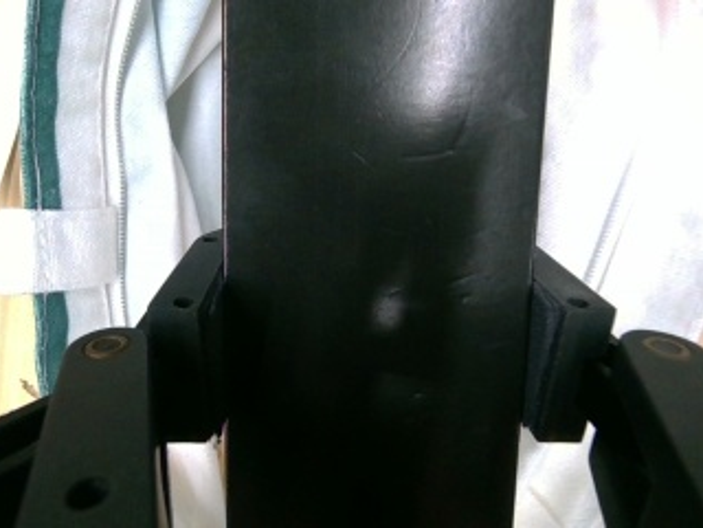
4 centimeters: is the spot at pixel (438, 394) farther than that from the camera? (Y/N)
Y

distance from the spot at pixel (172, 320) to the spot at pixel (317, 100) in centimetres? A rough figure will do.
~4 centimeters

depth from camera for the spot at pixel (3, 113)
In centimetres, please. A rough figure will do.
That's 24 centimeters.

What depth would a depth sensor at the camera report for the spot at pixel (172, 320) in centimetres? A rough figure will do.
Its depth is about 7 centimeters.

what is distance of the spot at pixel (403, 430) to the camera
In centimetres, please. A rough figure will do.
Approximately 9 centimeters.

What depth would a depth sensor at the camera report for the spot at pixel (605, 381) in centimetres? A rough figure will do.
Roughly 8 centimeters.

Is the gap between the camera and the spot at pixel (572, 421) smaller than 4.2 centimeters? (Y/N)
N

